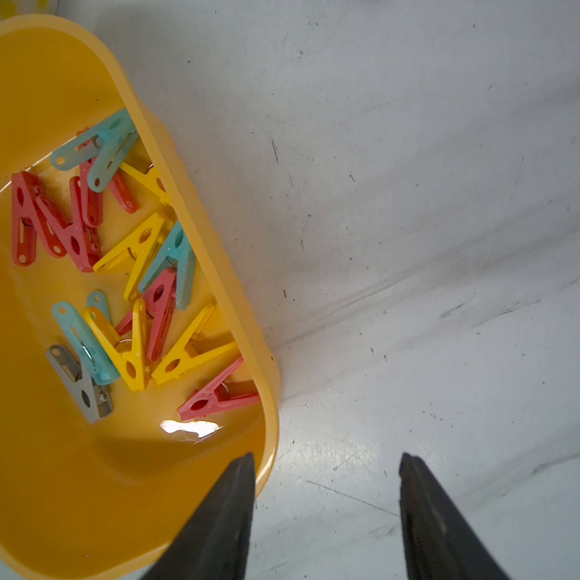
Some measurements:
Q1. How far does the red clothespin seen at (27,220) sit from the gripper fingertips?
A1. 0.252 metres

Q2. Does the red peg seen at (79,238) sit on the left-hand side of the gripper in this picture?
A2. Yes

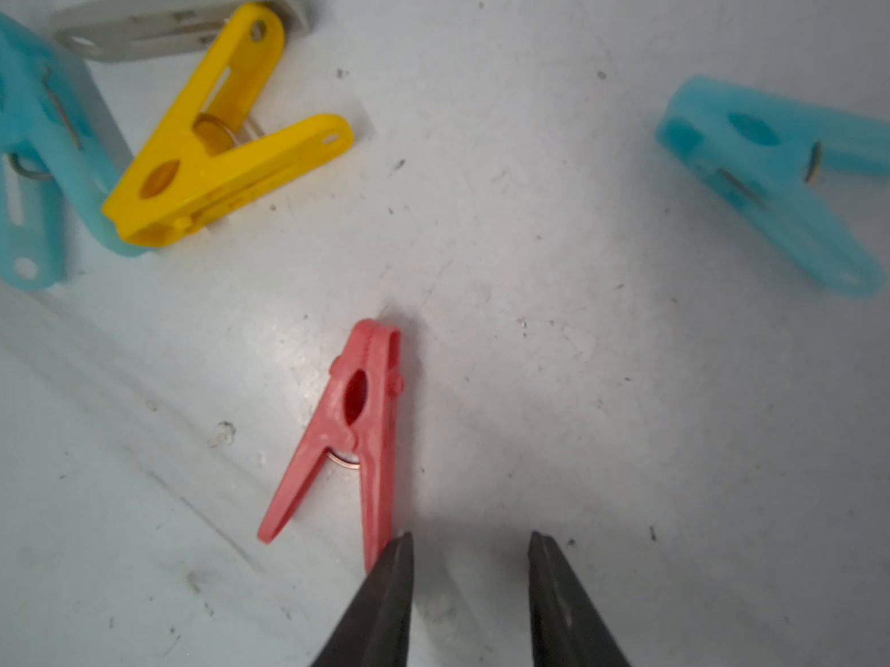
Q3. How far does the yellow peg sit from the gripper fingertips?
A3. 0.106 metres

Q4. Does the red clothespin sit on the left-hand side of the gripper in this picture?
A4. Yes

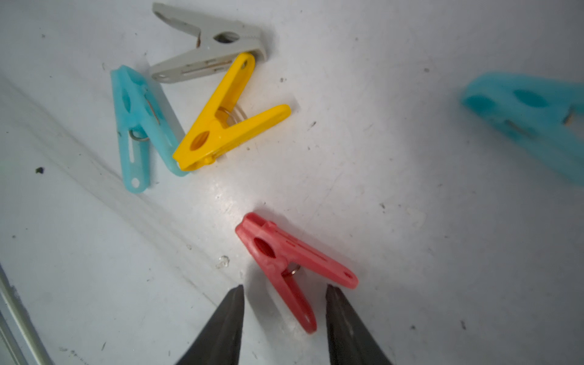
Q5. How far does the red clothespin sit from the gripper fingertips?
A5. 0.024 metres

